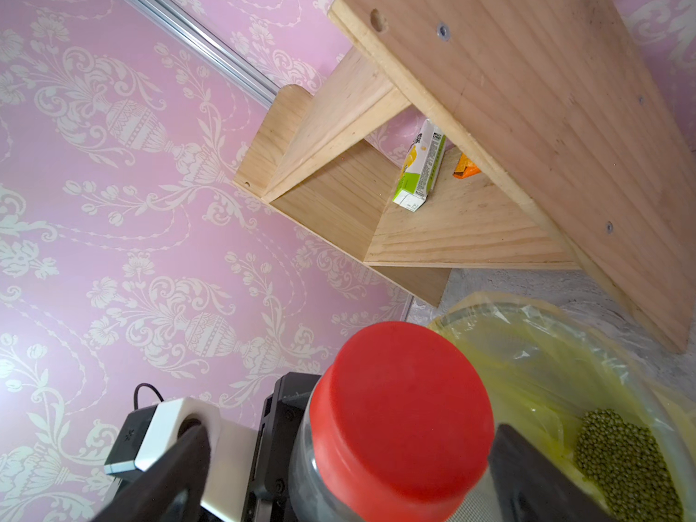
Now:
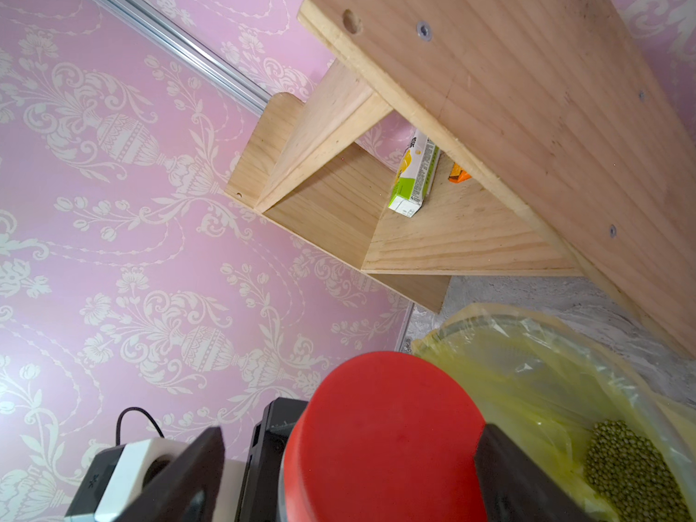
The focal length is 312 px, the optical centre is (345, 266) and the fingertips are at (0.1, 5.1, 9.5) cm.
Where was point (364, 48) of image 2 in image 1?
[388, 45]
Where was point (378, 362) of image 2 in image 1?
[392, 331]
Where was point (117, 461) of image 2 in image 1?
[151, 417]
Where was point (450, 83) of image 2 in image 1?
[465, 81]
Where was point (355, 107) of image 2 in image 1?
[374, 101]
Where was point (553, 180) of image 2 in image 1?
[556, 177]
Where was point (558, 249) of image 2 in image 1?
[558, 243]
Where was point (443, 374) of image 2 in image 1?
[452, 346]
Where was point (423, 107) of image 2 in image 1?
[439, 103]
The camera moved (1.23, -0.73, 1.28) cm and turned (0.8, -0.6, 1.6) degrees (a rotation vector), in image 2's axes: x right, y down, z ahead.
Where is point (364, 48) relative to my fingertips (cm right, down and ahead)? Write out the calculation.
Same point in image 1: (388, 45)
Lens distortion: small
Corrected for the turn = (388, 45) rotated by (-0.8, 0.6, -1.6) degrees = (385, 50)
Shift in x = 385 − 364 = 21 px
Pixels from centre = 385 − 345 = 40 px
Depth = (focal length × move right − pixels from centre × move ahead) / shift = (312 × 1.23 − 40 × 1.28) / 21 = (383.76 − 51.2) / 21 = 332.56 / 21 = 15.8 cm
Right of the camera ≈ 1.0 cm
Down from the camera ≈ -10.3 cm
Offset = (right, down, depth) − fingertips = (1.0, -10.3, 15.8) − (0.1, 5.1, 9.5) = (0.9, -15.4, 6.3) cm
Between the fingers? no
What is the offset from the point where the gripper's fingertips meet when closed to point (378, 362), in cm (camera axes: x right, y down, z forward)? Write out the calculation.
Same point in image 1: (392, 331)
Lens distortion: small
Corrected for the turn = (392, 331) rotated by (-0.8, 0.6, -1.6) degrees = (397, 334)
Shift in y = 334 − 362 = -28 px
Pixels from centre = 334 − 266 = 68 px
Depth = (focal length × move down − pixels from centre × move ahead) / shift = (312 × (-0.73) − 68 × 1.28) / (-28) = (-227.76 − 87.04) / (-28) = -314.8 / (-28) = 11.2 cm
Right of the camera ≈ 1.2 cm
Down from the camera ≈ 3.2 cm
Offset = (right, down, depth) − fingertips = (1.2, 3.2, 11.2) − (0.1, 5.1, 9.5) = (1.1, -1.9, 1.7) cm
Between the fingers? no
